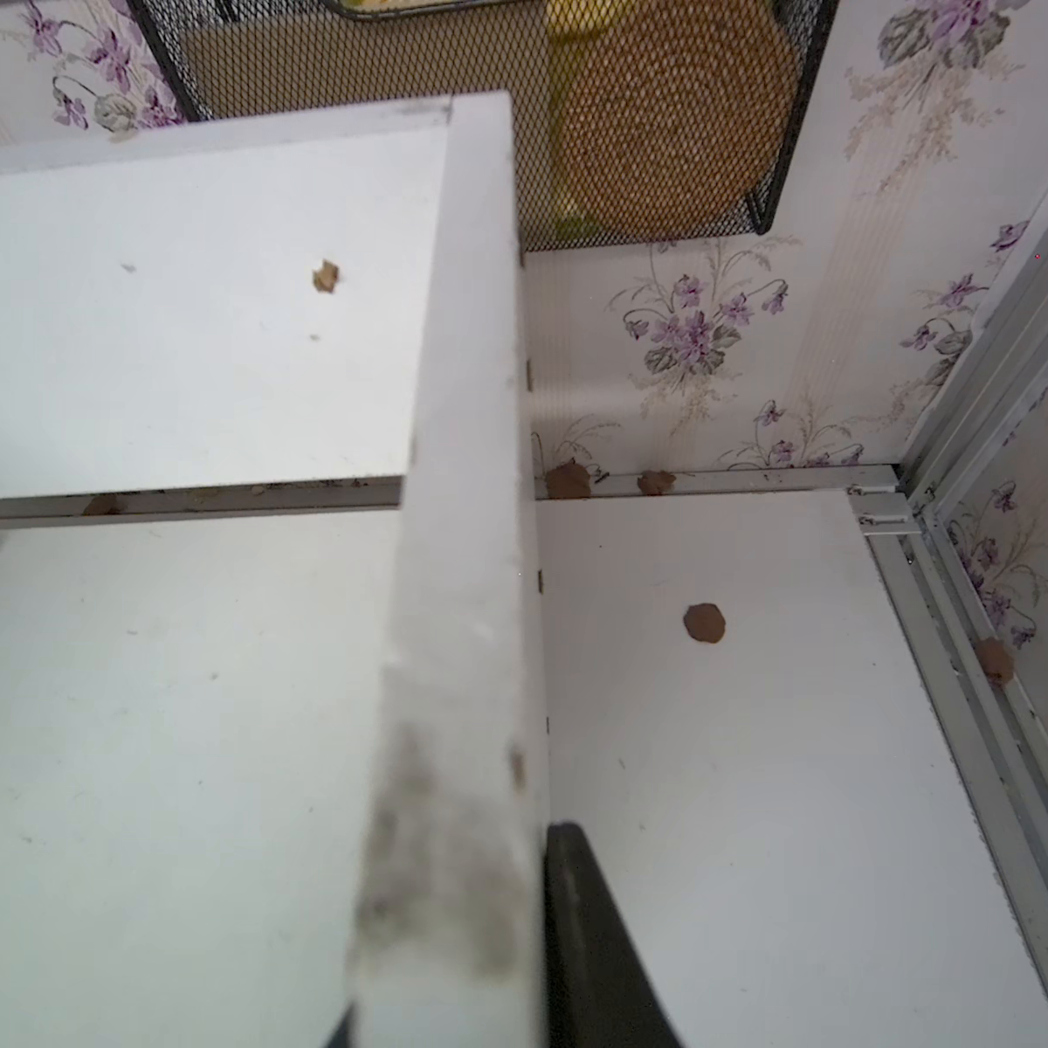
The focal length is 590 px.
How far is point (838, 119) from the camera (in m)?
0.334
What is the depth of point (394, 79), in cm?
24.6
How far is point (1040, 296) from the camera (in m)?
0.388
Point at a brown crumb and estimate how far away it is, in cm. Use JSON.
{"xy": [704, 620], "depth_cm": 43.7}
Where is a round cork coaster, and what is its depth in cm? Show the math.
Position in the image: (680, 99)
Opposite edges: (561, 120), (788, 120)
Size in pixels = 788 − 561 = 227 px
Actual size ≈ 9.7 cm
Distance = focal length × actual size / size in pixels = 590 × 9.7 / 227 = 25.2 cm
